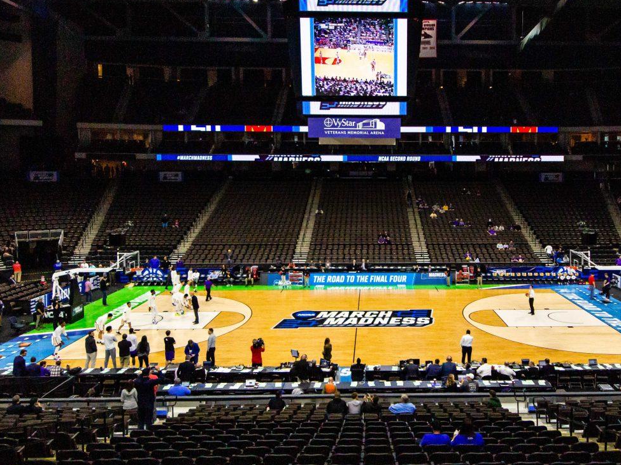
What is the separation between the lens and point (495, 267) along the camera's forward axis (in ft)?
116

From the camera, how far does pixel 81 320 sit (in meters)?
27.1

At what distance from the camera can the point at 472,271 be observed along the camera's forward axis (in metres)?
34.6

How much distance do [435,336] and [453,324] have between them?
2.35 m

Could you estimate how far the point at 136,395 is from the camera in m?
12.7

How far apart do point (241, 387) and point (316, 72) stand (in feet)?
50.5

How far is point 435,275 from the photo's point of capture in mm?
34471

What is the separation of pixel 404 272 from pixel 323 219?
30.4ft

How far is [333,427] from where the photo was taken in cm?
1027

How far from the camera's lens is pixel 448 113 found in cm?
4616

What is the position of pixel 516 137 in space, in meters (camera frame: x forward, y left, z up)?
(47.03, -16.95, 7.79)

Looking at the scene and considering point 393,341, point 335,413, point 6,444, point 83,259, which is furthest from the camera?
point 83,259

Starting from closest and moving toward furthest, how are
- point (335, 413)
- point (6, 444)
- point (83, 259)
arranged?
1. point (6, 444)
2. point (335, 413)
3. point (83, 259)

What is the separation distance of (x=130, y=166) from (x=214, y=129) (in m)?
10.6

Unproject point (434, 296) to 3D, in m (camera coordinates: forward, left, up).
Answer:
(30.80, -6.64, -3.44)

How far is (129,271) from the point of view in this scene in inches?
1416

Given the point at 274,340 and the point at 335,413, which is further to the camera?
the point at 274,340

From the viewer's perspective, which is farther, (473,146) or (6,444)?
(473,146)

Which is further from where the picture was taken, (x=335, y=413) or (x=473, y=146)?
(x=473, y=146)

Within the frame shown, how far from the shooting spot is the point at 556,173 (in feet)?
156

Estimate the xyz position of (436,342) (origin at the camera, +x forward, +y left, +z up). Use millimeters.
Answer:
(21753, -4759, -4157)

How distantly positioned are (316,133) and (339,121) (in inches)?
53.9

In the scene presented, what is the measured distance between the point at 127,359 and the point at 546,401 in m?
13.2
